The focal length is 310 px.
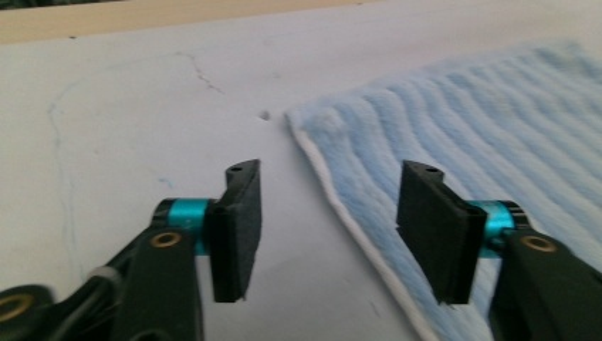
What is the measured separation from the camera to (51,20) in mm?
180

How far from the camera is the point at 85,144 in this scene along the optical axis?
13.2 cm

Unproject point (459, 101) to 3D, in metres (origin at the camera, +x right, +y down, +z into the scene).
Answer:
(0.099, -0.042, 0.190)

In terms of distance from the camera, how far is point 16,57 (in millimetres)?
158

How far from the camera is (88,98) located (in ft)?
0.485

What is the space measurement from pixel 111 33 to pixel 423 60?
20.1cm

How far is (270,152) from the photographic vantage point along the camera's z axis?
14.4cm

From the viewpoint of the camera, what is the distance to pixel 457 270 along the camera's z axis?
7.0 cm

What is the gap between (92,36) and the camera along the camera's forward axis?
177 millimetres

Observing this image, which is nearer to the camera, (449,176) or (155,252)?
(155,252)

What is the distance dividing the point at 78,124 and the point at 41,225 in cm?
5.0

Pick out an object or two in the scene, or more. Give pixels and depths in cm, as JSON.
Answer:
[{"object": "towel", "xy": [497, 134], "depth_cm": 17.7}]

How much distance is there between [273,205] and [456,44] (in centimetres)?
20.3

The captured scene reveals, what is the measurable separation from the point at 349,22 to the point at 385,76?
6.4 cm

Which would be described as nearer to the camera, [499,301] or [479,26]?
[499,301]

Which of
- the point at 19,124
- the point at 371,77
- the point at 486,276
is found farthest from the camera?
the point at 371,77

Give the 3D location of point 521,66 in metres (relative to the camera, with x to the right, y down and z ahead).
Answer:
(0.170, -0.079, 0.233)

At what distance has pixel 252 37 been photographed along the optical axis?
0.648 feet
